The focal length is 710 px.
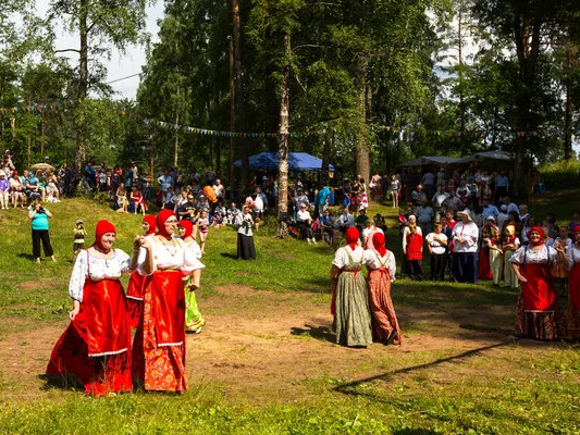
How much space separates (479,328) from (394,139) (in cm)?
3750

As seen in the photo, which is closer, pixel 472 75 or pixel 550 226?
pixel 550 226

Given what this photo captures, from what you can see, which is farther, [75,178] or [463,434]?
[75,178]

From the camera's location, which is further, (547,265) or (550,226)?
(550,226)

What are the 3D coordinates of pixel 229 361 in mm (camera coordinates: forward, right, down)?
(8883, -762, 1802)

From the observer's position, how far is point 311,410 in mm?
6662

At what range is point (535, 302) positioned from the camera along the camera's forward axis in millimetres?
10822

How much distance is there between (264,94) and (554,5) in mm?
14715

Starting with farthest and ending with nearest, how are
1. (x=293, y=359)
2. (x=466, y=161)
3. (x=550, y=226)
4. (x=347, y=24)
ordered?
(x=466, y=161)
(x=347, y=24)
(x=550, y=226)
(x=293, y=359)

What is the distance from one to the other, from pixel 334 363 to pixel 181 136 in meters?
48.0

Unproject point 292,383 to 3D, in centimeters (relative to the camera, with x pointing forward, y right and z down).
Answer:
(786, 2, 184)

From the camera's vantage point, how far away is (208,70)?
4002cm

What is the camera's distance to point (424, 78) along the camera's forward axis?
163 feet

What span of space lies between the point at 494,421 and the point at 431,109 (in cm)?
4599

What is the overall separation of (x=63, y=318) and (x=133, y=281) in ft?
8.68

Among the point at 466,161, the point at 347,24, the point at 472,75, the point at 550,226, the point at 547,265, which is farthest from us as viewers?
the point at 472,75

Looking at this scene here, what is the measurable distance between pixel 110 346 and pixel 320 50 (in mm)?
19257

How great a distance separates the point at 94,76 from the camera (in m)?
27.3

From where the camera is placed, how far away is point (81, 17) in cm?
2628

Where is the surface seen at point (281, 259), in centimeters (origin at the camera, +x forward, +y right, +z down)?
(2014, -25, 119)

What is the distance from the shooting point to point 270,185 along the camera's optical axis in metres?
29.7

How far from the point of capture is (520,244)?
56.5 feet

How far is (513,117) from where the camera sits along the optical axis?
3165 cm
